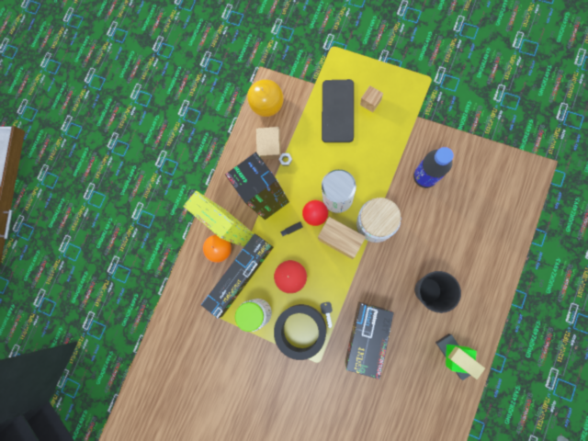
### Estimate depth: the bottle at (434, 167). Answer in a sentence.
I'd estimate 718 millimeters.

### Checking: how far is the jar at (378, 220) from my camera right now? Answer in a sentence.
The camera is 734 millimeters from the jar at (378, 220).

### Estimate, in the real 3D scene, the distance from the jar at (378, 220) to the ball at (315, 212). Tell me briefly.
Estimated: 133 millimeters.

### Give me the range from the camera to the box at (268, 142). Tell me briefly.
Close to 854 millimeters.

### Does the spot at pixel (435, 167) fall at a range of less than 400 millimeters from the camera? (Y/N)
N.

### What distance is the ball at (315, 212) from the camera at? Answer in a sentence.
It's roughly 789 millimeters from the lens.

